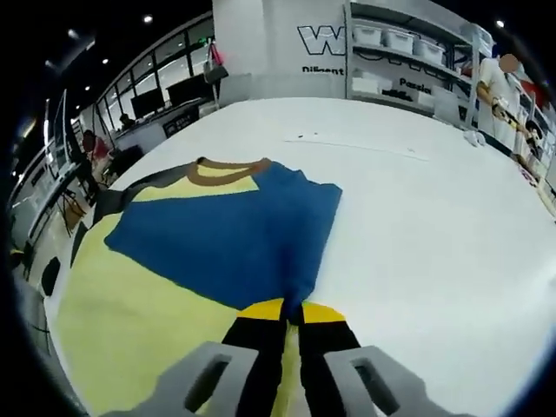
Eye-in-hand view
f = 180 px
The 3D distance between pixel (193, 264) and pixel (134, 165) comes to 487 millimeters.
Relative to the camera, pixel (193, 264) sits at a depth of 138 millimeters.
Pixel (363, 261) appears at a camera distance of 143 millimeters.
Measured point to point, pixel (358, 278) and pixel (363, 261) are 18 millimeters apart.
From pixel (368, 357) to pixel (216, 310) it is 110 millimeters.
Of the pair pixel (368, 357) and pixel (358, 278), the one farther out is pixel (358, 278).
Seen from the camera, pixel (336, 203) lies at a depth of 184 millimeters.
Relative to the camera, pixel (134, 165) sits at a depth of 383 millimeters.
